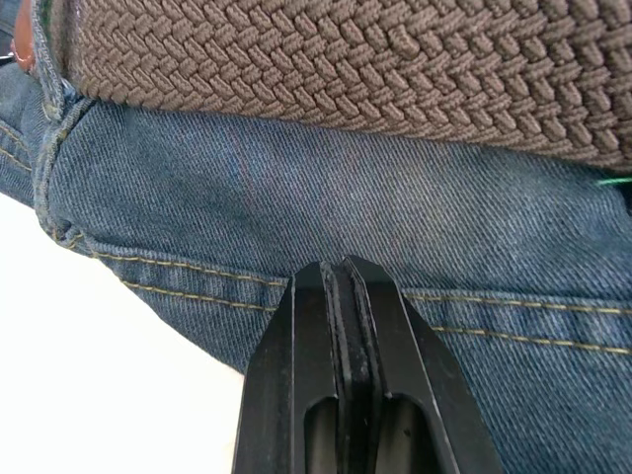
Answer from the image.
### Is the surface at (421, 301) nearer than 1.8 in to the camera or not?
no

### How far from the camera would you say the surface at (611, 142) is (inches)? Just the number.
2.9

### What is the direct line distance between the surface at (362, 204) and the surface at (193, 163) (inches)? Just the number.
1.9

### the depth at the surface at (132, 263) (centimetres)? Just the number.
11.1

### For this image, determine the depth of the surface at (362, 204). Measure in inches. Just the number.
3.8

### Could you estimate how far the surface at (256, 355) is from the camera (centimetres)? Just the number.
6.5

